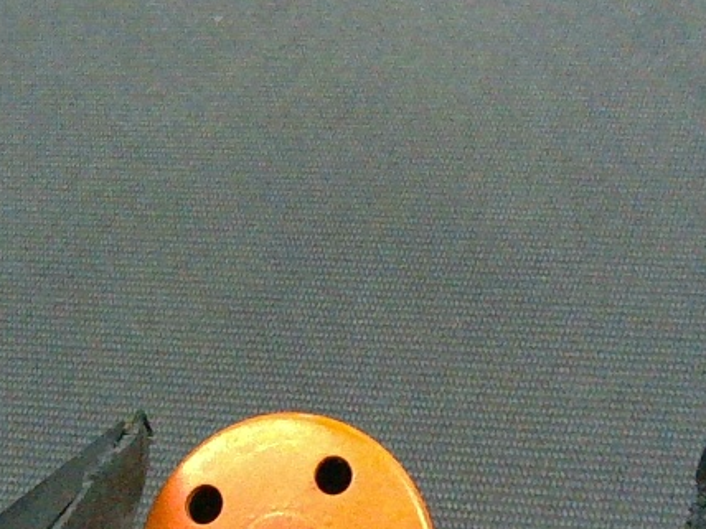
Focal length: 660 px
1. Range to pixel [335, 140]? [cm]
23.6 cm.
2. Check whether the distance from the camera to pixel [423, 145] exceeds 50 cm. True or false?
False.
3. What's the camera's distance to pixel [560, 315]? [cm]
19.8 cm.
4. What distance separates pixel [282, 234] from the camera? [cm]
21.5 cm.
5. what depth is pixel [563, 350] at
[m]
0.192 m.
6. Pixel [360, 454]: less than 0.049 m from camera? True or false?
False.
